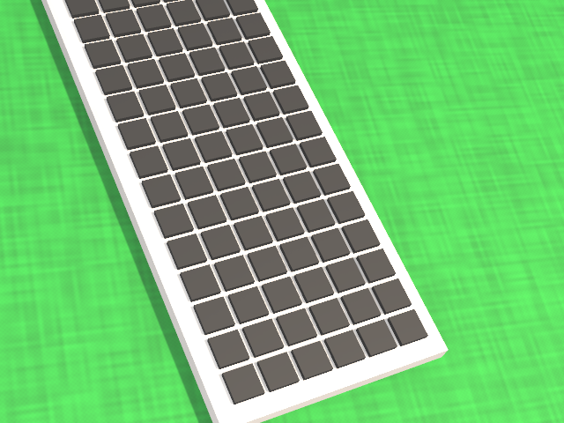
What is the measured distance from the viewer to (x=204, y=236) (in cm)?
51.5

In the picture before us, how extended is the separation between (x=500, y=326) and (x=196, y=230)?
0.177 m

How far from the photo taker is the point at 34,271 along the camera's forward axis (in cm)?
50.2

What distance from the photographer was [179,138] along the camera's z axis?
21.54 inches

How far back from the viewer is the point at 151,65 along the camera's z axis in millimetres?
565

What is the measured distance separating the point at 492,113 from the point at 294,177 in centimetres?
15.7

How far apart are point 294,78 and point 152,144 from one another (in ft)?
0.325

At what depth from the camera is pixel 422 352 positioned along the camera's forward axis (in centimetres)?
51.3

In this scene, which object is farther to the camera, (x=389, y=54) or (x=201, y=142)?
(x=389, y=54)

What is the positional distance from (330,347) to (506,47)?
0.896ft

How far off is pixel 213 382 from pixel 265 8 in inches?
9.78

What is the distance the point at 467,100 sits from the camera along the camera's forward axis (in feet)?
2.067

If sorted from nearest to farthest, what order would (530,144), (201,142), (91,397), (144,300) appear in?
(91,397)
(144,300)
(201,142)
(530,144)

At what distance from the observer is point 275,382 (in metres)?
0.483

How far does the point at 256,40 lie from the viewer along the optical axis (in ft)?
1.945

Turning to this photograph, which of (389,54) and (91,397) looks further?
(389,54)

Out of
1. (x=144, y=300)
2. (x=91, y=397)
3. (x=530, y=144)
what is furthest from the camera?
(x=530, y=144)

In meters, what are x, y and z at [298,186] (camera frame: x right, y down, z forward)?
(0.009, -0.014, 0.545)

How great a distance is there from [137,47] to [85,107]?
4.7 cm

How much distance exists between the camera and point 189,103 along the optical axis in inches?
21.94

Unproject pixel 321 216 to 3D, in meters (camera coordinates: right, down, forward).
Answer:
(0.021, 0.003, 0.539)

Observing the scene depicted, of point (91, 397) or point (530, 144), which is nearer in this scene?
point (91, 397)

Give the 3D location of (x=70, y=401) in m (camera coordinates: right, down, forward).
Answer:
(-0.101, 0.091, 0.472)
